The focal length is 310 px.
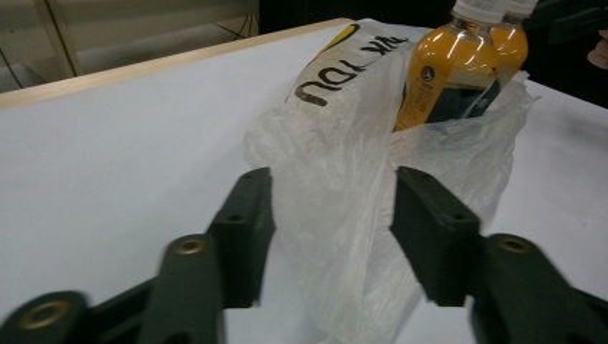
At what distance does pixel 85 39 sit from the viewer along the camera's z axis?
1.268 metres

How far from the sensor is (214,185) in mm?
265

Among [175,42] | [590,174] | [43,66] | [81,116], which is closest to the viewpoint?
[81,116]

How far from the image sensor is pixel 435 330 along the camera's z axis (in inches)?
8.10

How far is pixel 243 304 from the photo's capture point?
80mm

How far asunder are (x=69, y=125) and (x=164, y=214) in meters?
0.148

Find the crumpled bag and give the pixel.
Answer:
(337, 144)

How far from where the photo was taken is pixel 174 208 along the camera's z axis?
242 millimetres

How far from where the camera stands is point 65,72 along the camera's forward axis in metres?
1.277

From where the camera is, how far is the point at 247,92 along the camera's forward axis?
38.1 cm

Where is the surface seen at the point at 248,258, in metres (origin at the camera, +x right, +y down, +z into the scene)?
(-0.013, 0.021, 0.075)

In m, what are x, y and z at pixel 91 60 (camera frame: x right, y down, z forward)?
(-1.155, -0.604, 1.671)

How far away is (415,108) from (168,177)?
0.208 m

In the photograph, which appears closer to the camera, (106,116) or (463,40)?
(463,40)

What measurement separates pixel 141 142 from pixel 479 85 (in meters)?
0.284

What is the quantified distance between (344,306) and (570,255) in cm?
21.4

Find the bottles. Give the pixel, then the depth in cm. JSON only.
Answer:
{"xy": [439, 68], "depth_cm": 20.8}

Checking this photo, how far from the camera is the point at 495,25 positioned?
0.200m

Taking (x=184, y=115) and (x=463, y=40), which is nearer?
(x=463, y=40)
